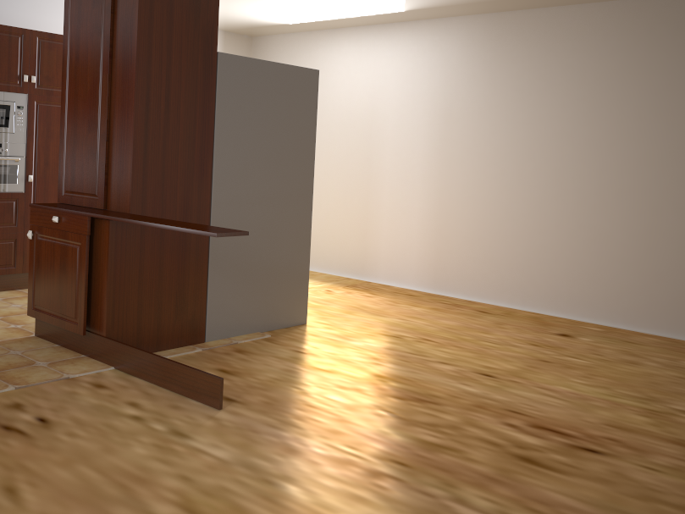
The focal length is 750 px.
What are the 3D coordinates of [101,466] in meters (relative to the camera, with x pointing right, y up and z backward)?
(-0.88, -0.76, -2.78)

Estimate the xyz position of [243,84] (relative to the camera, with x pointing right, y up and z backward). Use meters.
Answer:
(-0.61, 1.06, -4.52)

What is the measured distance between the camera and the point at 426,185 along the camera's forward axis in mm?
6767

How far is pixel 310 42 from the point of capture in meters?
7.53

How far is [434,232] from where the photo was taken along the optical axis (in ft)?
22.1

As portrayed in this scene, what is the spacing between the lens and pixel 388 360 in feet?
14.6

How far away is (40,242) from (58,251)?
0.70 ft

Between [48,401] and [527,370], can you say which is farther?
[527,370]

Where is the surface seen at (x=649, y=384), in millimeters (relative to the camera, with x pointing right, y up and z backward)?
(1688, -697, -4274)

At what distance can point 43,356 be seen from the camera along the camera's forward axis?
4.08m

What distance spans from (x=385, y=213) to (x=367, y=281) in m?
0.67

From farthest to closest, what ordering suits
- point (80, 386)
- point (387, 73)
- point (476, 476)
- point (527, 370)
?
point (387, 73) > point (527, 370) > point (80, 386) > point (476, 476)

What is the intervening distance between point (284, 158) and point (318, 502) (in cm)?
273

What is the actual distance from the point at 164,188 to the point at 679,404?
295cm

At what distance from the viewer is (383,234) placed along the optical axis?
23.3ft

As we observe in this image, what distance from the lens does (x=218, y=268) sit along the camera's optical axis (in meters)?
4.57

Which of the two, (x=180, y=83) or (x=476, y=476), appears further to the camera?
(x=180, y=83)

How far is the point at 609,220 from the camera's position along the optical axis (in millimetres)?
5751

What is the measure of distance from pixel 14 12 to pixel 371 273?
3.92m

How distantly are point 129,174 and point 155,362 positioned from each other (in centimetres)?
103

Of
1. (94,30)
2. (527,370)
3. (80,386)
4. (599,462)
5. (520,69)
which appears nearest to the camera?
(599,462)

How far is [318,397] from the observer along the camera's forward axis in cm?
370
